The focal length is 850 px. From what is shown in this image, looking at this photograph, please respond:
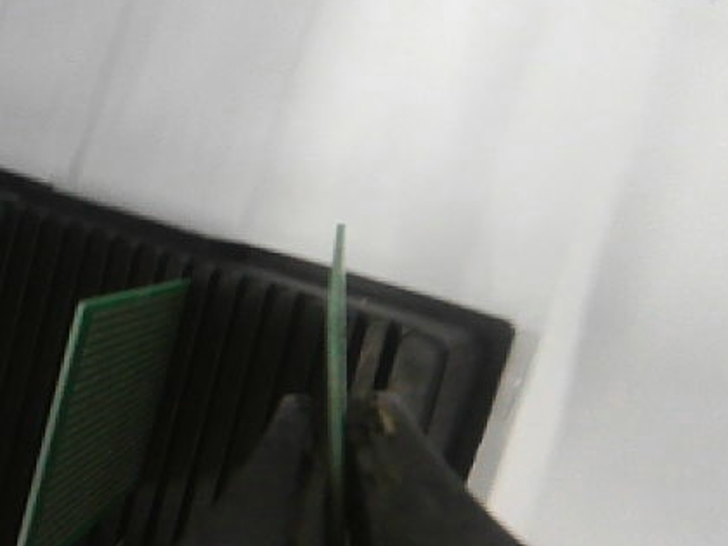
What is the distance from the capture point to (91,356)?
18.6 cm

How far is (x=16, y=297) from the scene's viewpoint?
268mm

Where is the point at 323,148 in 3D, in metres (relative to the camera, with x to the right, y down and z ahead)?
(-0.013, -0.041, 0.278)

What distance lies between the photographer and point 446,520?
0.265 feet

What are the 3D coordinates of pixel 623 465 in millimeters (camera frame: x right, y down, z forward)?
(70, 52, 235)

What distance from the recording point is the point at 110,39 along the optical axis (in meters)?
0.313

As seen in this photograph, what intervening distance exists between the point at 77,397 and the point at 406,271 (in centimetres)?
11.2

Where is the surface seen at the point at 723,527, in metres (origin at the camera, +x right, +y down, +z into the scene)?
(0.092, 0.065, 0.225)

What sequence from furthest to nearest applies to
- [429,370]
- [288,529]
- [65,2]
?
[65,2]
[429,370]
[288,529]

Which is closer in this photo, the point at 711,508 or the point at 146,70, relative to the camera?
the point at 711,508

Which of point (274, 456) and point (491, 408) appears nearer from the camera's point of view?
point (274, 456)

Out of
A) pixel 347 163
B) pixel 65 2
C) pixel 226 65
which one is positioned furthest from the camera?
pixel 65 2

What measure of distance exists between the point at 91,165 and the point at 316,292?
4.79 inches

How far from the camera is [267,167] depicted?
284 millimetres

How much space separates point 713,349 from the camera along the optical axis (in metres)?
0.230

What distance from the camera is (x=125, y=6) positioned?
31.2cm

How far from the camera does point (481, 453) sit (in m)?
0.248

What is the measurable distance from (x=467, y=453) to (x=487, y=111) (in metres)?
0.101

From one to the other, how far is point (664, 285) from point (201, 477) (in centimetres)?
13.8

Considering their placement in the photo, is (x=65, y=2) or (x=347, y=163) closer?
(x=347, y=163)

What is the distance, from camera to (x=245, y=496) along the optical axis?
8.6cm

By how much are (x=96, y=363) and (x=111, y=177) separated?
5.14 inches
